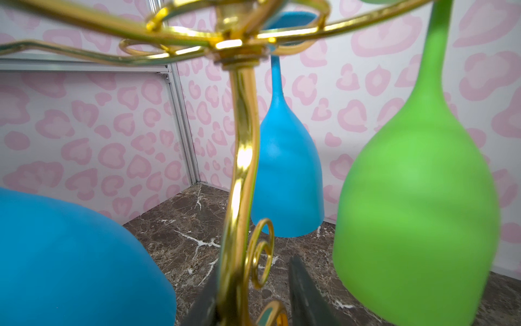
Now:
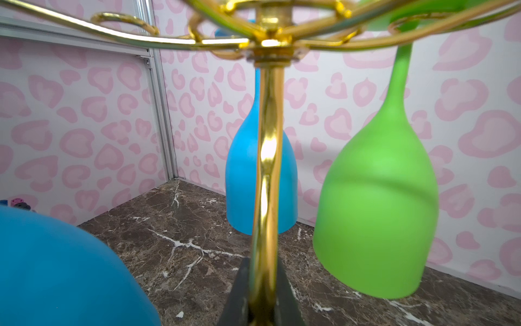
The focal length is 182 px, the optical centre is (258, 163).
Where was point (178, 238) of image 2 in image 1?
[201, 238]
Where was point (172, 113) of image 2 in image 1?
[192, 122]
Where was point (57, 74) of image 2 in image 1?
[93, 98]
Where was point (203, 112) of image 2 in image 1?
[218, 118]
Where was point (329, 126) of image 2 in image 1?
[342, 119]
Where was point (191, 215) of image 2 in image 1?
[212, 216]
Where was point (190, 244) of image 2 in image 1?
[212, 243]
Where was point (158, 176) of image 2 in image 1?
[182, 181]
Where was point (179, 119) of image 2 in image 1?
[198, 127]
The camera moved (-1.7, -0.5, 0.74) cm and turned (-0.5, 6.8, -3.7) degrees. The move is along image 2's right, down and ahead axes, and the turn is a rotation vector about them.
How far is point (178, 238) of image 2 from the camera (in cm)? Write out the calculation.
Match in image 1: (201, 238)
Lens distortion: small, but non-square pixels can throw off triangulation
Estimated depth ≈ 41.3 cm
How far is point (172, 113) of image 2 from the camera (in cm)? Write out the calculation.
Match in image 1: (192, 122)
Lens distortion: small
With the camera's turn undone = (192, 122) rotated by (0.5, -6.8, 3.7) degrees = (169, 113)
Shift in x = 169 - 172 = -3 px, too small to triangulate
Estimated depth ≈ 62.8 cm
